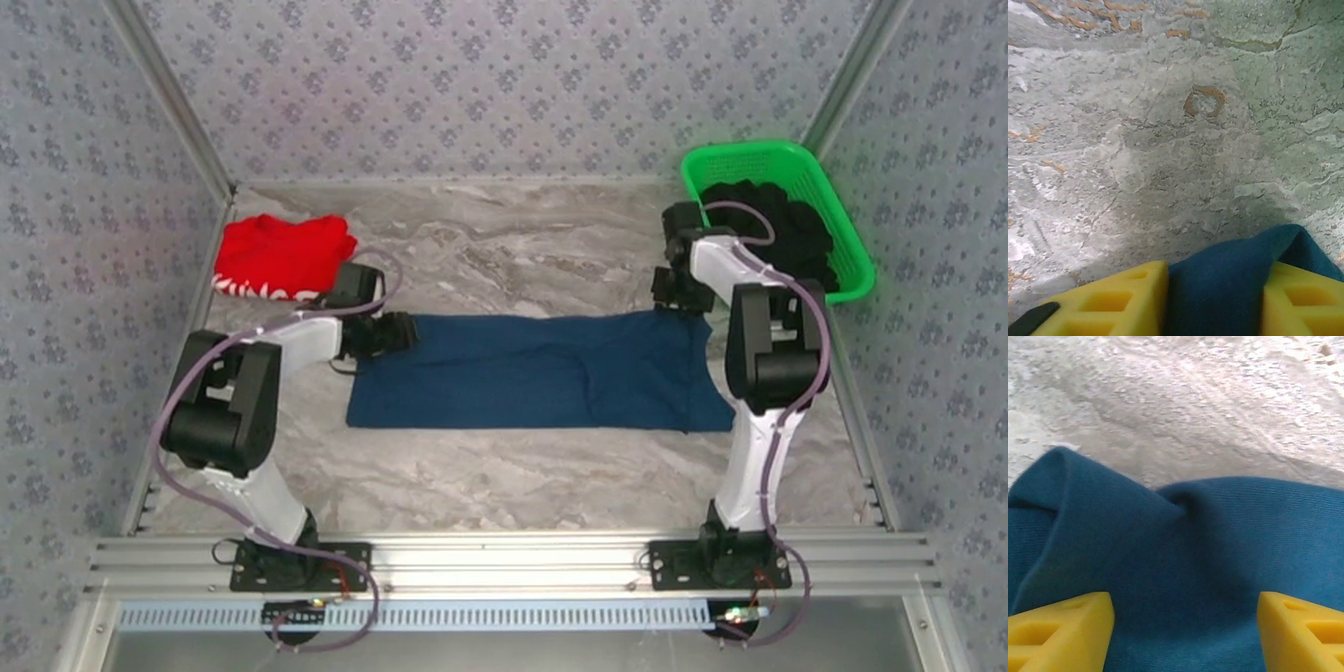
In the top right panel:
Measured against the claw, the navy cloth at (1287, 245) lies right.
